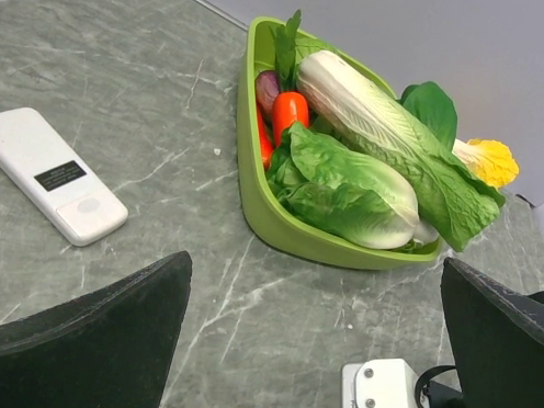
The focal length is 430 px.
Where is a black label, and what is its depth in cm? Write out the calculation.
Position in the image: (55, 178)
Opposite edges: (40, 184), (79, 166)
Size in the image = sqrt((79 - 40)**2 + (184 - 166)**2) = 43 px
Actual size ~ 3.4 cm
Depth = focal length * actual size / size in the image = 430 * 3.4 / 43 = 34.0 cm
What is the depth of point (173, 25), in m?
0.584
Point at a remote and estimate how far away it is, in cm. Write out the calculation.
Position in the image: (21, 140)
Opposite edges: (26, 196), (73, 151)
Size in the image = sqrt((73 - 26)**2 + (196 - 151)**2) = 65 px
Actual size ~ 5.5 cm
Depth = focal length * actual size / size in the image = 430 * 5.5 / 65 = 36.4 cm
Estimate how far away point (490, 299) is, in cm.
10.3
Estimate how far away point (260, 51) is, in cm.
58.9
